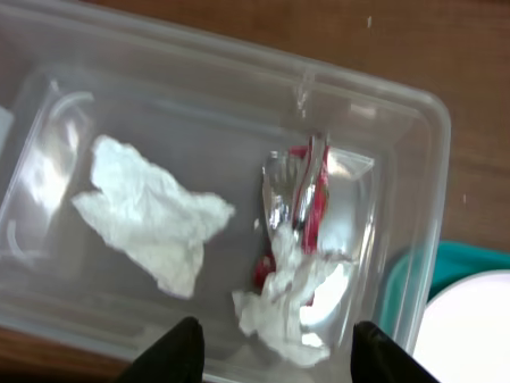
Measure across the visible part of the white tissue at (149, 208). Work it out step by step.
Real size ≈ 6.9 cm
Edges: (124, 252), (169, 174)
Size in pixels = √((169 − 124)² + (252 − 174)²) = 90 px
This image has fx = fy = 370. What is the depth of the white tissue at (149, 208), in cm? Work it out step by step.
Depth = focal length × real size ÷ size in pixels = 370 × 6.9 ÷ 90 = 28.4 cm
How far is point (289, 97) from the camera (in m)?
0.255
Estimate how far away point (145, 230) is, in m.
0.281
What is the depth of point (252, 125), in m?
0.315
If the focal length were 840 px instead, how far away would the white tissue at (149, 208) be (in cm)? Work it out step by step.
Depth = focal length × real size ÷ size in pixels = 840 × 6.9 ÷ 90 = 64.4 cm
